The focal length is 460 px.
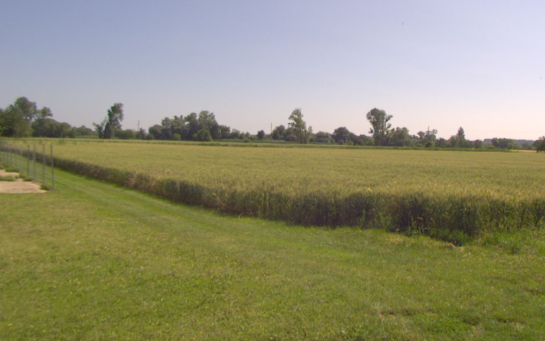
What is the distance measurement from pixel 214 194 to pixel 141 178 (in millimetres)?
8184

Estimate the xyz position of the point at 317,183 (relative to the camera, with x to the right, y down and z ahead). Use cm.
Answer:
(121, 33, 1217)

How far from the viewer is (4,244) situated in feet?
27.1

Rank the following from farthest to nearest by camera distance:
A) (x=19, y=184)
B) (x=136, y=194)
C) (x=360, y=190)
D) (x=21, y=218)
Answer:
(x=19, y=184)
(x=136, y=194)
(x=21, y=218)
(x=360, y=190)

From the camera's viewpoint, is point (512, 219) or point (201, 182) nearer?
point (512, 219)

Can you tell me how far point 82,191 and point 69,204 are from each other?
4.51m

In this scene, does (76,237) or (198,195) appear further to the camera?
(198,195)

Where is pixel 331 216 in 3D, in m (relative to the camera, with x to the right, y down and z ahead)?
(1.33, 0.97, 10.22)

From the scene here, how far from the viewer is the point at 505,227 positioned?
783cm

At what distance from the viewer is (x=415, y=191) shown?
28.7ft

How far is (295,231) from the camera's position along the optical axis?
388 inches

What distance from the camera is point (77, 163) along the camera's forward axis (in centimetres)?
3040

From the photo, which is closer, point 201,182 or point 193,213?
point 193,213

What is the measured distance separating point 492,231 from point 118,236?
677cm

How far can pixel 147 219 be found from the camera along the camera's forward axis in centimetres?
1193

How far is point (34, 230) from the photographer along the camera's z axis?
9.85 m

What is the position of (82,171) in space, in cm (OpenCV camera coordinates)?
(-1148, 4, 2955)

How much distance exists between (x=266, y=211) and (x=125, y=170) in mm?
12261

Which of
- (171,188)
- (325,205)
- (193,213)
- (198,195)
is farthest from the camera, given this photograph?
(171,188)

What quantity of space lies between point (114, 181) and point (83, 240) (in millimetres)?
15857

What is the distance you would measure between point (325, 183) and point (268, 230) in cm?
253

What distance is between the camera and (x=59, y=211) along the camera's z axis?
42.0 ft

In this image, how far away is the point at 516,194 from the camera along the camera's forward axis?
895 centimetres
